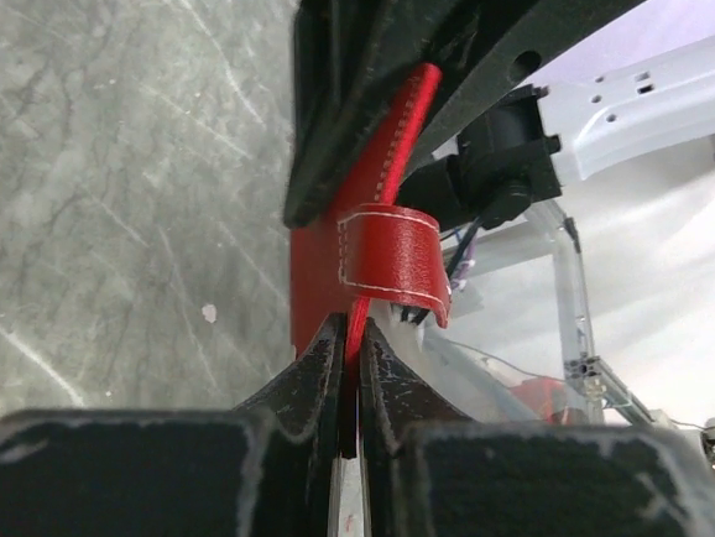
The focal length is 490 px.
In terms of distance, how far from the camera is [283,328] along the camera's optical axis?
1.030 ft

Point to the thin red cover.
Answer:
[334, 274]

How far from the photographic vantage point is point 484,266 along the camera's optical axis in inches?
39.47

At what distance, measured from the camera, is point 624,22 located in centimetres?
56.9

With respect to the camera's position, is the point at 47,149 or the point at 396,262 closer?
the point at 396,262

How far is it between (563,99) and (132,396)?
0.332 meters

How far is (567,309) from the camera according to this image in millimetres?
836

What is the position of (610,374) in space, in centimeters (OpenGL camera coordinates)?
(41.3, -17.3, -78.7)

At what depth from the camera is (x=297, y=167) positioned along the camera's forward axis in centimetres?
15.9

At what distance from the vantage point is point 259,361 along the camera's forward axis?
0.292 m

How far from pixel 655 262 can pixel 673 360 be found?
50.9cm

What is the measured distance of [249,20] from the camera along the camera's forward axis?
373 mm

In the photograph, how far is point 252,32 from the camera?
373 mm

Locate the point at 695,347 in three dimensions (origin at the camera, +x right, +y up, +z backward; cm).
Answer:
(98.4, -22.8, -139.6)

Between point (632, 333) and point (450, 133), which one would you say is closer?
point (450, 133)

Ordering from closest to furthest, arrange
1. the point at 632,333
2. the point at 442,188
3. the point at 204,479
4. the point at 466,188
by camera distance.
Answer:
1. the point at 204,479
2. the point at 466,188
3. the point at 442,188
4. the point at 632,333

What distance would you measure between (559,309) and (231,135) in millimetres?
705

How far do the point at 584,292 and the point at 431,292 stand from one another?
0.874 meters
